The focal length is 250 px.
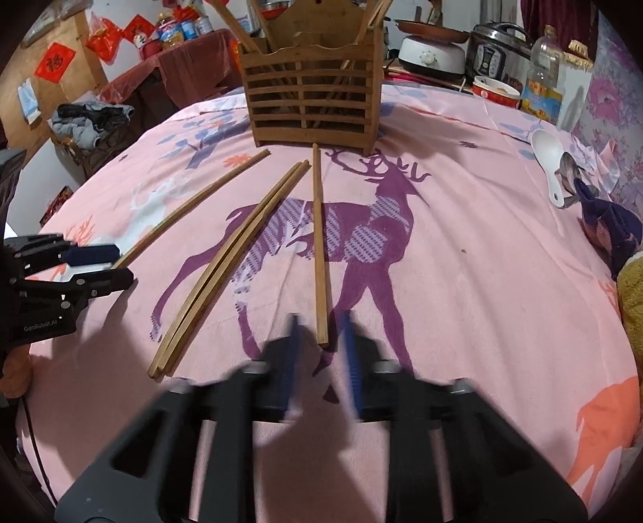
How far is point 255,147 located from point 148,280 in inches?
7.64

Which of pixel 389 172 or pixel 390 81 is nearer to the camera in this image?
pixel 389 172

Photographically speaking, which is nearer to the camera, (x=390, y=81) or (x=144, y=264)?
(x=144, y=264)

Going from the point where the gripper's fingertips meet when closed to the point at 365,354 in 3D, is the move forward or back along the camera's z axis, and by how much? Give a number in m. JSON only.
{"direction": "back", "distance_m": 0.043}

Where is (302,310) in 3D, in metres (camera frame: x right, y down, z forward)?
(-0.011, 0.029, 0.131)

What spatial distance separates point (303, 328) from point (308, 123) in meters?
0.21

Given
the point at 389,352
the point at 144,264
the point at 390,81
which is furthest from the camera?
the point at 390,81

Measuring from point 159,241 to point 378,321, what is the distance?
0.592ft

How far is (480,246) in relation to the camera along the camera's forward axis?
0.14 meters

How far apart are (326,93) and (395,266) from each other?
18.5 centimetres

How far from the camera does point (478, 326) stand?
111 mm

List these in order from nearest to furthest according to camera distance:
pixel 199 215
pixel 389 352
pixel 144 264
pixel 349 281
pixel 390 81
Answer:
pixel 389 352, pixel 349 281, pixel 144 264, pixel 199 215, pixel 390 81

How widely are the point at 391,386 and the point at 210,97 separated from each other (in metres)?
2.10

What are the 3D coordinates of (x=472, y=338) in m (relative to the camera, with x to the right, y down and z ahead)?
(0.079, 0.043, 0.108)

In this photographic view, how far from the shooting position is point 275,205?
0.19 metres

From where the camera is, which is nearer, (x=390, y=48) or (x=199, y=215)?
(x=199, y=215)

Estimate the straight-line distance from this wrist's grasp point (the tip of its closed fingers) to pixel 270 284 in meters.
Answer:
0.04

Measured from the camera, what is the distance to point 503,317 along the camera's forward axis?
11.2 cm

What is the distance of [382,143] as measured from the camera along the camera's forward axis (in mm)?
248

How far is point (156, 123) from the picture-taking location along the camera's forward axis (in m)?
1.65

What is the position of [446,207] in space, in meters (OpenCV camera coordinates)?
(0.095, -0.037, 0.170)

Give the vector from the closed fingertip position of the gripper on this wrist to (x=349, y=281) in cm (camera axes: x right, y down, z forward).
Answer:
(1.5, -2.2, 1.1)

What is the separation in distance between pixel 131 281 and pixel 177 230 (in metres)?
0.06

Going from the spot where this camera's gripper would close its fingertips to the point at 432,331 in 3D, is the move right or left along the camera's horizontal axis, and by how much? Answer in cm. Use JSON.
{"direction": "right", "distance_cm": 5.6}

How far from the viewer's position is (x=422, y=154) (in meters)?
0.22

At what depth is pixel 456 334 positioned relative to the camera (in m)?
0.11

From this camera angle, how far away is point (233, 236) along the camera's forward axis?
166mm
